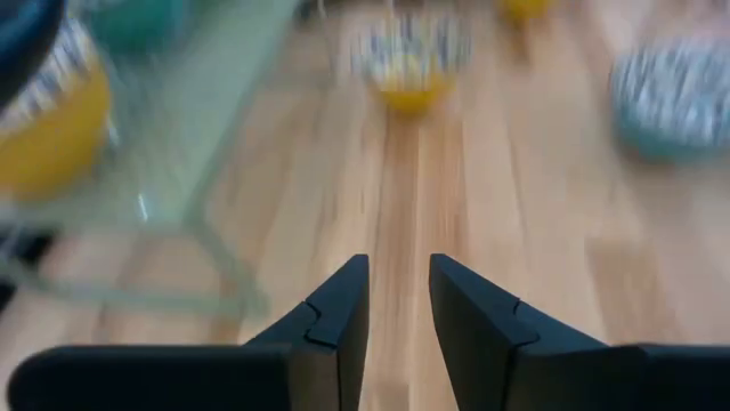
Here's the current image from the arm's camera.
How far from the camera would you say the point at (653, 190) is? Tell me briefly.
Looks like 30.9 centimeters.
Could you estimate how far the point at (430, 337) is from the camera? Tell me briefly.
Roughly 26.2 centimeters from the viewpoint.
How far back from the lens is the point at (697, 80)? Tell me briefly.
Maybe 32.8 centimeters.
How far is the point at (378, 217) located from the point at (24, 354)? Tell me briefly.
Just about 30.8 centimeters.
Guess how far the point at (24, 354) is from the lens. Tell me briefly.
Around 29.5 centimeters.
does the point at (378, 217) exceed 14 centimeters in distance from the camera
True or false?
True.
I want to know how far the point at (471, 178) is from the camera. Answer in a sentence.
It's about 34.3 centimeters away.
